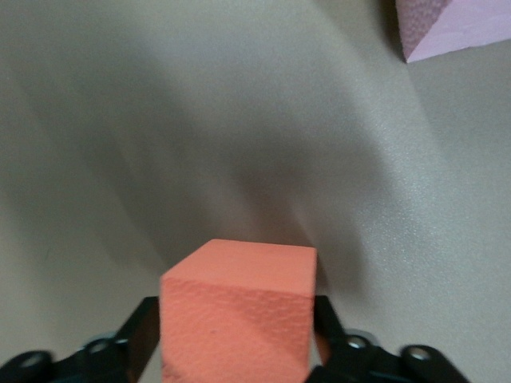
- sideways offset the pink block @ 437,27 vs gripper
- 3.0 in to the right to line up with the pink block @ 437,27.
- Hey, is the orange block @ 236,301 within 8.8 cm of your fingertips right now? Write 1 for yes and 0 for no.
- 1
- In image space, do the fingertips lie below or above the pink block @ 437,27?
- In the image, the fingertips are below the pink block @ 437,27.
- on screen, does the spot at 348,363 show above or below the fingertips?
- In the photo, the spot at 348,363 is below the fingertips.
